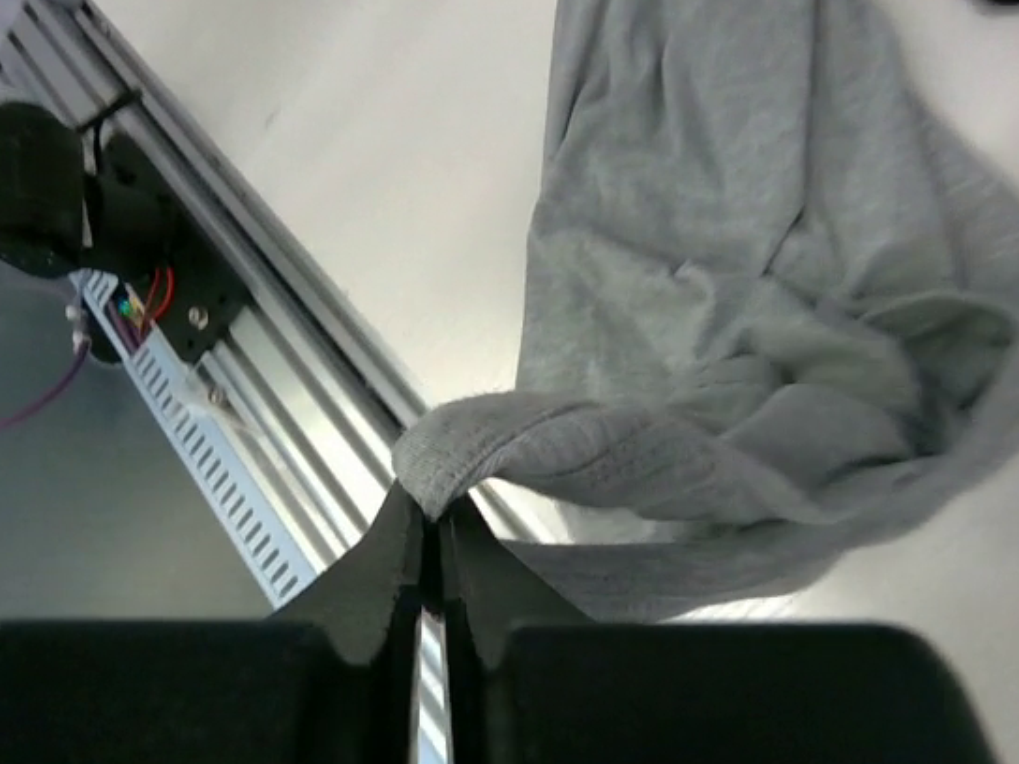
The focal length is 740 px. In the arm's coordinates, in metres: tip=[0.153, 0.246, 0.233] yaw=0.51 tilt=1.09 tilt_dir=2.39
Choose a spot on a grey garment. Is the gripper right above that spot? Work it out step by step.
Grey garment: pixel (776, 354)
Where the gripper would land: (679, 490)
Offset right in the picture ≈ 0.048 m
Offset up in the picture ≈ 0.055 m
Picture right, in the arm's axes = (cos(yaw), sin(yaw)) = (cos(0.51), sin(0.51)) = (0.873, 0.488)
Picture up, in the arm's axes = (-sin(yaw), cos(yaw)) = (-0.488, 0.873)
Move = offset right × picture right + offset up × picture up = 0.048 × (0.873, 0.488) + 0.055 × (-0.488, 0.873) = (0.015, 0.071) m
Goal = tip + move = (0.153, 0.246) + (0.015, 0.071) = (0.168, 0.317) m
Length of the move = √(0.015² + 0.071²) = 0.073 m
Lined up (within 0.02 m)? 0.073 ≥ 0.02, so no
